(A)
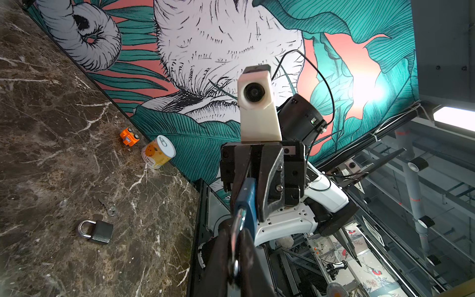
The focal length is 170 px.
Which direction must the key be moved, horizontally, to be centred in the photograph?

right

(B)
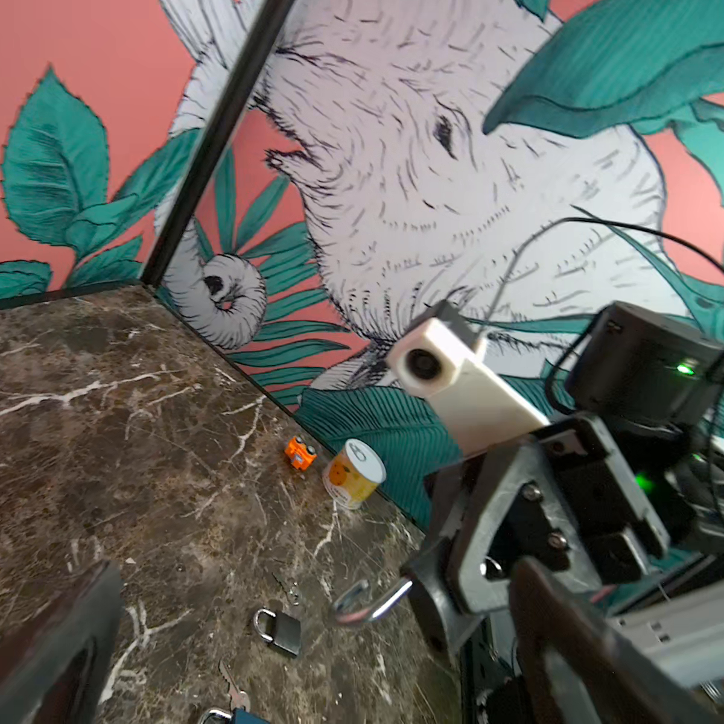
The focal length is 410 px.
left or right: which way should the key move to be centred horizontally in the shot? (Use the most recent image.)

right

